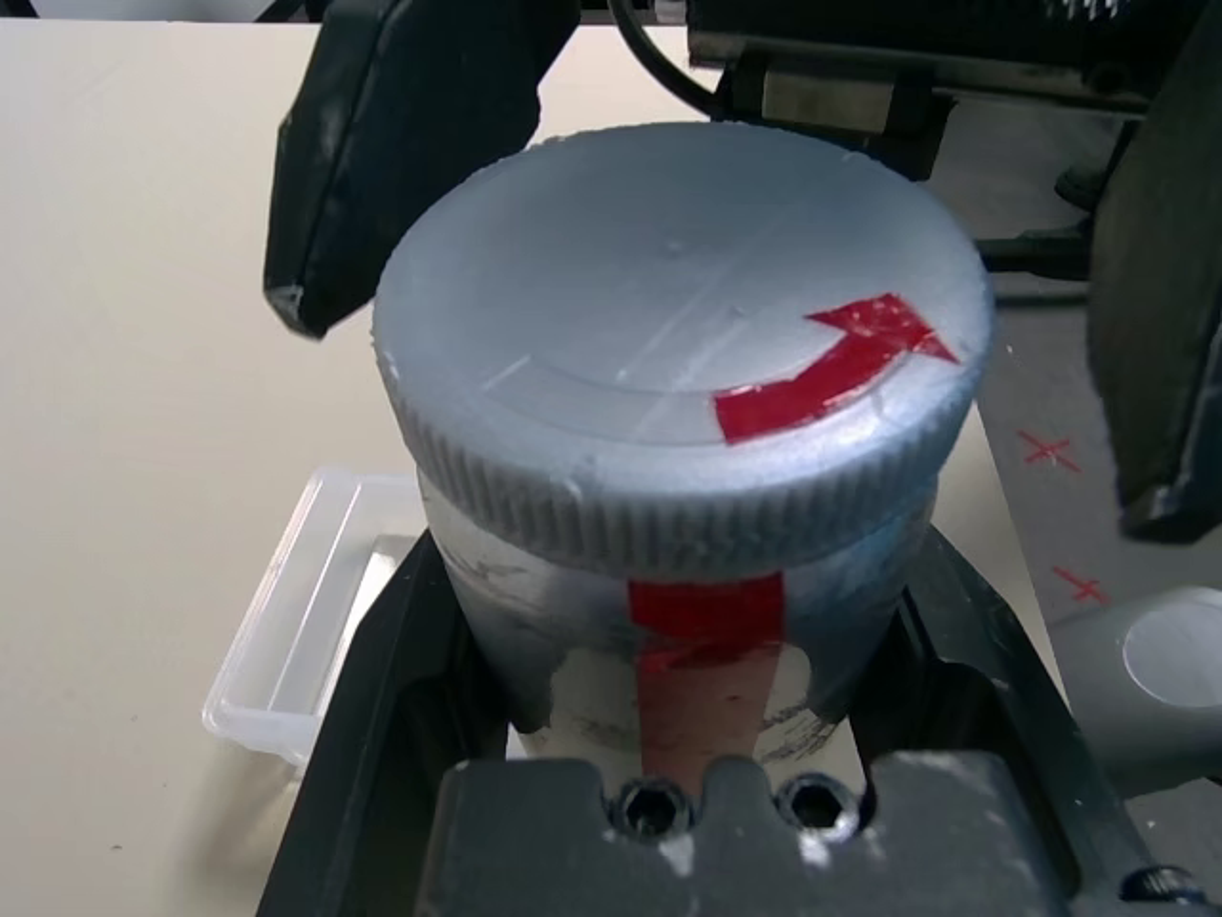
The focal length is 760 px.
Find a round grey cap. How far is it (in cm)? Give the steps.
Pixel: (676, 344)
Edge pixels: (377, 351), (984, 351)
Apparent span = 984 - 377 = 607 px
Actual span ≈ 5.2 cm
Distance from the camera = focal length × actual span / apparent span = 760 × 5.2 / 607 = 6.5 cm
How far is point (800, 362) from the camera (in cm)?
6.2
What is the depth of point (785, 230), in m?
0.072
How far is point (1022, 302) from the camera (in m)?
1.515
